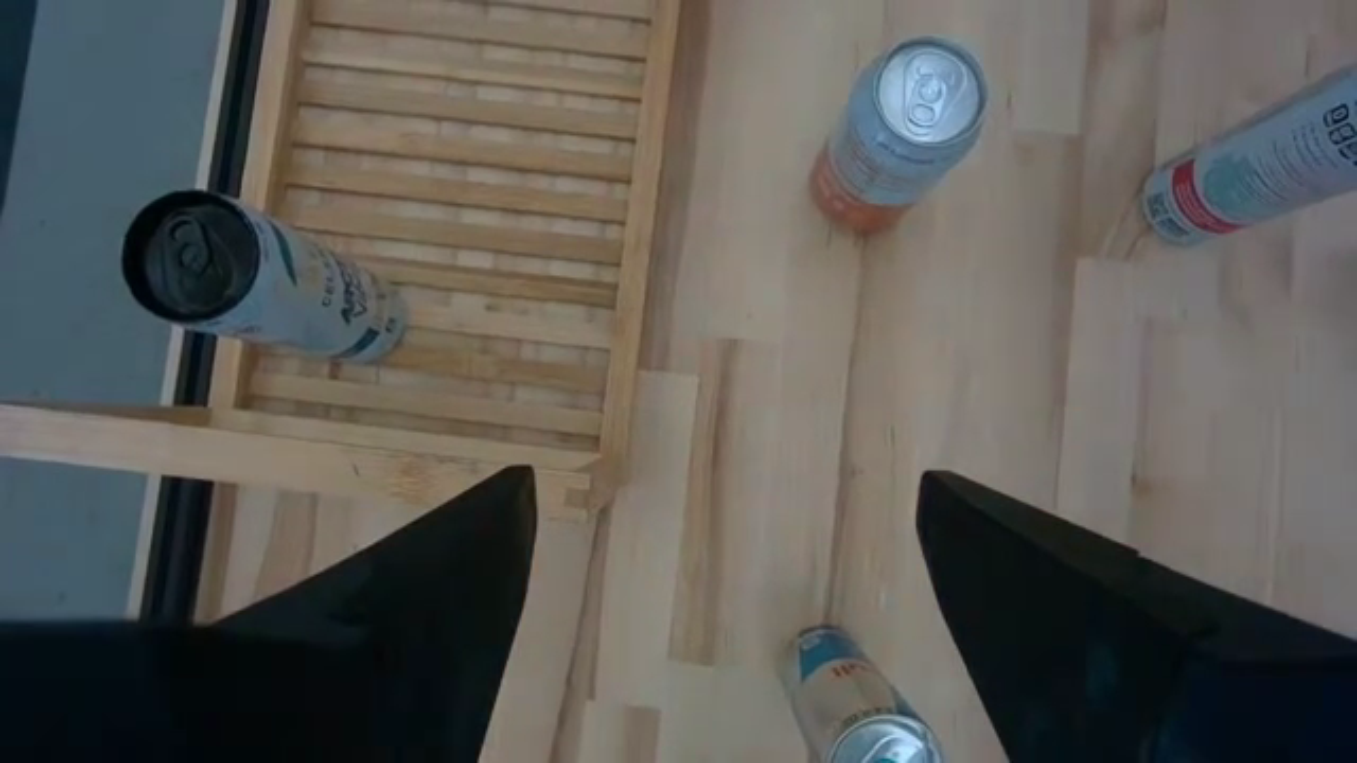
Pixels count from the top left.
Question: Scanning this photo from bottom to top, which of the silver-topped can at 912,119 or the Red Bull can at 859,721 do you reach last?
Answer: the silver-topped can

Question: To slide the silver-topped can at 912,119 away from the centre of the photo, which side of it should you push on, right or left?
Answer: left

